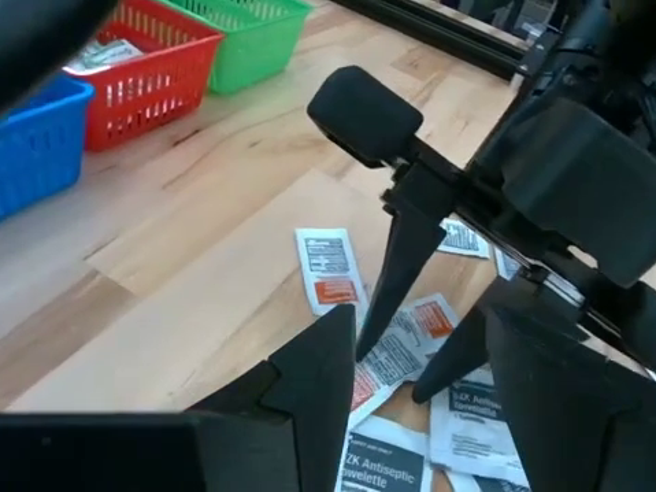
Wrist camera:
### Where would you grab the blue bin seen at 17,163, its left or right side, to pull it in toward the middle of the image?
Right.

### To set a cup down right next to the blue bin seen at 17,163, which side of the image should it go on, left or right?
Left.

